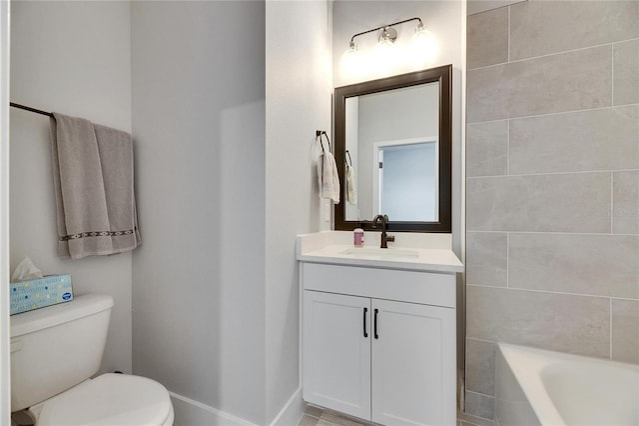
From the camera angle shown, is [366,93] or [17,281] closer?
[17,281]

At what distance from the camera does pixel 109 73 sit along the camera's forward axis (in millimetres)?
1420

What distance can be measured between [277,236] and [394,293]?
0.61m

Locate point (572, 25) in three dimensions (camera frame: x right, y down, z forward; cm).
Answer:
(122, -90, 130)

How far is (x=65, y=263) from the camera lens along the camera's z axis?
125 centimetres

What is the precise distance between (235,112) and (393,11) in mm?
1339

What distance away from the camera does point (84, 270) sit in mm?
1316

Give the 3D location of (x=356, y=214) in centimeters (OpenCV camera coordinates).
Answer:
(26, 1, 189)

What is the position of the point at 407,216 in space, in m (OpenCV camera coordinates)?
(0.57, 0.02, 1.75)

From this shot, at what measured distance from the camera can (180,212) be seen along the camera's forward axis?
138 cm

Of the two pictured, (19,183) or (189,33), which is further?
(189,33)

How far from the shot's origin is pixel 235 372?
124 centimetres

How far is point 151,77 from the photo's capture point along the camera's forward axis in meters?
1.46

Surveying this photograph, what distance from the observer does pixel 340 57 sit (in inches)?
75.7

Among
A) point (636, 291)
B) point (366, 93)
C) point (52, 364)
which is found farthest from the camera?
point (366, 93)

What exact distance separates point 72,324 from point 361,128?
5.98 ft

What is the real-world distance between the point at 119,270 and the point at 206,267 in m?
0.57

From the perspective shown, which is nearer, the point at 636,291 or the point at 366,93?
the point at 636,291

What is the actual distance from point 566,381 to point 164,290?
1.94m

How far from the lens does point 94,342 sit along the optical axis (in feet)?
3.76

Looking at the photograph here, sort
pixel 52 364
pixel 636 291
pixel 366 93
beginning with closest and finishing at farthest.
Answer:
pixel 52 364 → pixel 636 291 → pixel 366 93

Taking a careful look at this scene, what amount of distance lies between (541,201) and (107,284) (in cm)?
225

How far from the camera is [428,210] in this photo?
169 centimetres
